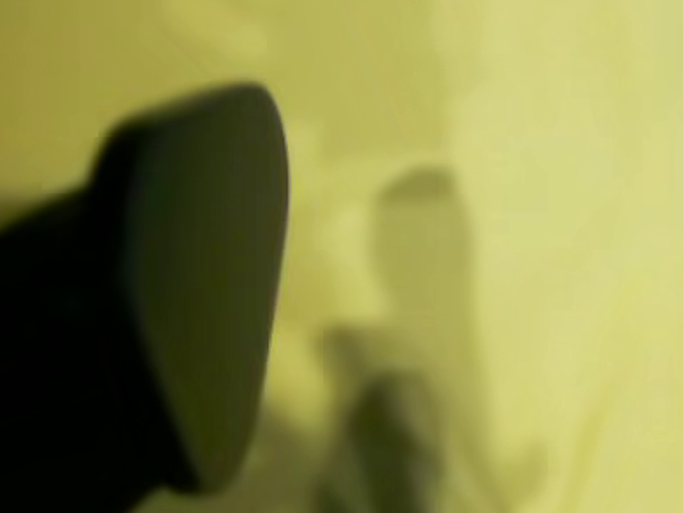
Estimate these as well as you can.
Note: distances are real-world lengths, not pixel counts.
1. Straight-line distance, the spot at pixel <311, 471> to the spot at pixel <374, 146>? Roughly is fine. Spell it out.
nine centimetres
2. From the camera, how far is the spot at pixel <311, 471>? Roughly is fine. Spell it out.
twenty-seven centimetres
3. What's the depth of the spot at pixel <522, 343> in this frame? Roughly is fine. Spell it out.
twenty-seven centimetres
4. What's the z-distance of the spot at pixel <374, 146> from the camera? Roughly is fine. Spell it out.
twenty-eight centimetres
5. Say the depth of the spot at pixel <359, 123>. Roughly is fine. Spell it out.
twenty-eight centimetres
